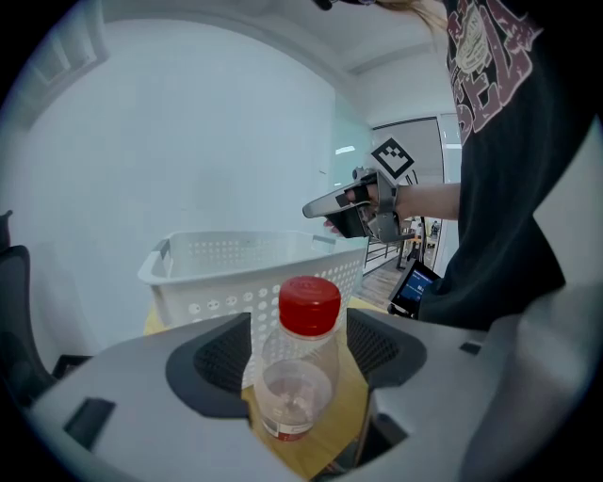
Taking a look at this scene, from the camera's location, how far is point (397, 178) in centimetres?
16.9

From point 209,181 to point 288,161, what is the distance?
1.850ft

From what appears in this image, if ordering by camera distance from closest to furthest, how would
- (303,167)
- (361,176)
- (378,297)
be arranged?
1. (361,176)
2. (303,167)
3. (378,297)

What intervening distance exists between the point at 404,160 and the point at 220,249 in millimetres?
407

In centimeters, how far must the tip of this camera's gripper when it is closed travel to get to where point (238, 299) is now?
6.9

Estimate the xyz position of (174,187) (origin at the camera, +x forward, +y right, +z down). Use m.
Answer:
(0.557, -0.635, -0.276)

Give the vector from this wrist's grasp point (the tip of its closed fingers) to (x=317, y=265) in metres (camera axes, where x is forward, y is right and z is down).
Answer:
(0.075, 0.016, -0.023)

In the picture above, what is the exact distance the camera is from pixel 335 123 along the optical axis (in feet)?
3.767

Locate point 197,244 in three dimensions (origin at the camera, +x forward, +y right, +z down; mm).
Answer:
(284, -234, 5)

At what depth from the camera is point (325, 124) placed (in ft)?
3.557

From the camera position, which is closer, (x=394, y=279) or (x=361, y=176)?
(x=361, y=176)

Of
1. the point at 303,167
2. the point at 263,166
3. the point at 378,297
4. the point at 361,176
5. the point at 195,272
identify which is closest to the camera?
the point at 361,176

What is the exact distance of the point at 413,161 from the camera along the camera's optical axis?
0.159 metres

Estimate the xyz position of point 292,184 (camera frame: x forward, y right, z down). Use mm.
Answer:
(1019, -57, -429)

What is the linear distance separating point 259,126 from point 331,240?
917 mm

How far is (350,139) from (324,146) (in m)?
0.460

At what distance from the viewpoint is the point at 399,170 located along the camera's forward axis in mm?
166

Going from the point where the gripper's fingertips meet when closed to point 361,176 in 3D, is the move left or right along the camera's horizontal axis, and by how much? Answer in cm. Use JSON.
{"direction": "right", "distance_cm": 9.0}

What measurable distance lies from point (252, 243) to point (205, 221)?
1.705 ft

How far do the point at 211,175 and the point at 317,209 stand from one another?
748 mm

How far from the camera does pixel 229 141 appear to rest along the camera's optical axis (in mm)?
676

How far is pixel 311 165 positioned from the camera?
1.091 meters

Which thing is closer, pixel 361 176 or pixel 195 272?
pixel 361 176

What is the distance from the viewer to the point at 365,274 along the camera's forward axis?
8.102 feet

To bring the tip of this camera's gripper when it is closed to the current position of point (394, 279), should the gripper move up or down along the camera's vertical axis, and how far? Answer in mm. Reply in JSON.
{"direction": "down", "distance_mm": 641}

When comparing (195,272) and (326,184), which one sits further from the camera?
(326,184)

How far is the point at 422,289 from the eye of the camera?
0.672ft
